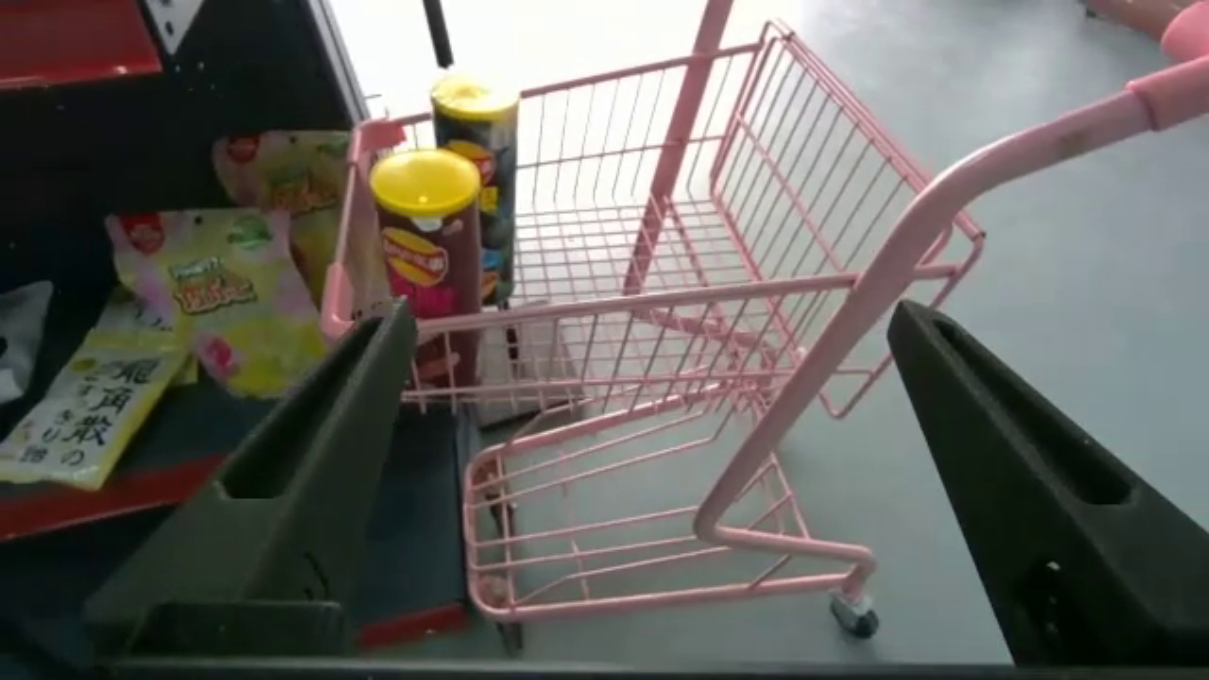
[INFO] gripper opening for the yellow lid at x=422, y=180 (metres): 0.066
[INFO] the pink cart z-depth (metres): 0.743
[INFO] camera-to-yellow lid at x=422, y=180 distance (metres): 0.389
